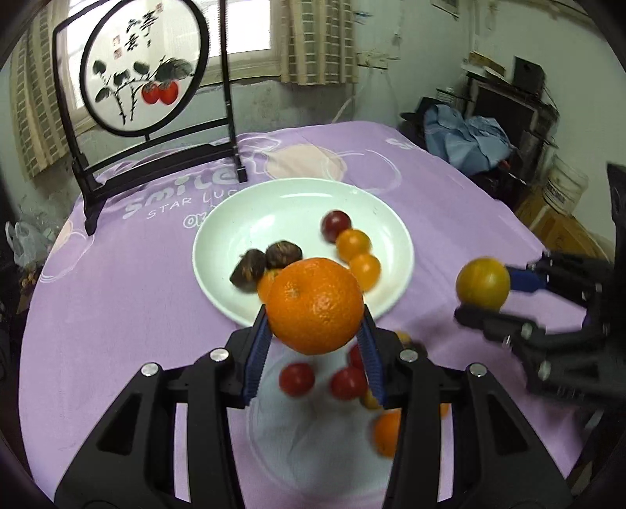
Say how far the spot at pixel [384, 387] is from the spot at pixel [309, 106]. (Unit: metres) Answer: roughly 1.192 m
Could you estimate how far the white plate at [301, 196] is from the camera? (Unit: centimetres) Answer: roughly 35.4 cm
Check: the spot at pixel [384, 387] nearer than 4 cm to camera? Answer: no
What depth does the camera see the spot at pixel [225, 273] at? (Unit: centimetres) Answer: roughly 25.6 cm
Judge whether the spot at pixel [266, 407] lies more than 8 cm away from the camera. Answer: yes
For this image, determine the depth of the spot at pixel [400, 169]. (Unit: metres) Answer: roughly 0.432 m
